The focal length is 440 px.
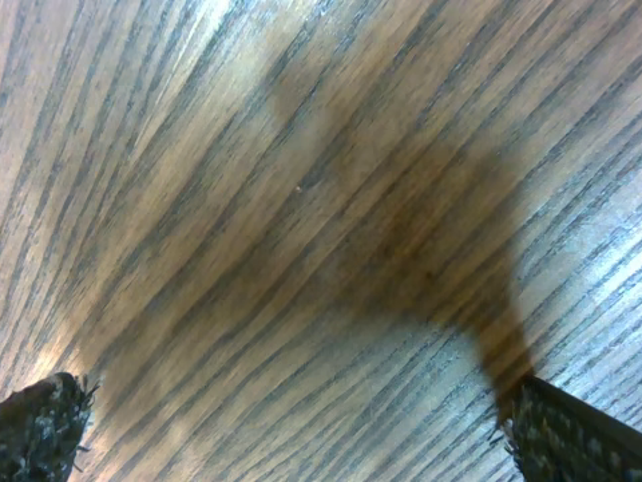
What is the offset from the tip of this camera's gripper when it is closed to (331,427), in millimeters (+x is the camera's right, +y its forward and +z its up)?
(6, 11, -11)

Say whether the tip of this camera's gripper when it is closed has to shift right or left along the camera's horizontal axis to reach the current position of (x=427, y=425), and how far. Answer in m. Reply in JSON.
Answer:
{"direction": "right", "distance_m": 0.029}

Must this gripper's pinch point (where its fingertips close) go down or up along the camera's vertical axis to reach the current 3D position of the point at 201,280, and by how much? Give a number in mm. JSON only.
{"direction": "up", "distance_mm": 26}

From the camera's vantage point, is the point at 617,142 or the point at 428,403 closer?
the point at 617,142

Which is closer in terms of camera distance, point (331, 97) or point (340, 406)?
point (331, 97)

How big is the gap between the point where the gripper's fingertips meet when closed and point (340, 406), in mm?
13

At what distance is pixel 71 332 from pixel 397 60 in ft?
0.31

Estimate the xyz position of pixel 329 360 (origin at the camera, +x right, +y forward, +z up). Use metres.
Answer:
(0.002, 0.099, -0.027)

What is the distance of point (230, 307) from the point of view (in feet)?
0.32

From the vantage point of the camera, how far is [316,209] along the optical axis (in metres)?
0.09

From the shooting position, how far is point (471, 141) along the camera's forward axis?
0.08 m

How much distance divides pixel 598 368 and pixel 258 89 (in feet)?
0.30

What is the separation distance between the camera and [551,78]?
0.07 meters

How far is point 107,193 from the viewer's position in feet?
0.29

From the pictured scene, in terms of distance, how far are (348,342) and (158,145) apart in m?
0.06

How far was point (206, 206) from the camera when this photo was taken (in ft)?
0.29

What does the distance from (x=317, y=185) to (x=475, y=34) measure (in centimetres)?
3.7

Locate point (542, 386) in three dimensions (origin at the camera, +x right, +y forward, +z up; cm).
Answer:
(4.5, 9.0, -3.0)

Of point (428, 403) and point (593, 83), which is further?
point (428, 403)

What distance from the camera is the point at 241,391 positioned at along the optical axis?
0.344 ft

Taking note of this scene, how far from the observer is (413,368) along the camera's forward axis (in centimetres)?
9.8

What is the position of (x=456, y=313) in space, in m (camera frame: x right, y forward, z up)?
(0.028, 0.092, -0.015)

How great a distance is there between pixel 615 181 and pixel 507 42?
32 mm

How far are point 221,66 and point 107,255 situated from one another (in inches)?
1.90

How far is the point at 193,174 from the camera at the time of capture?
86 millimetres
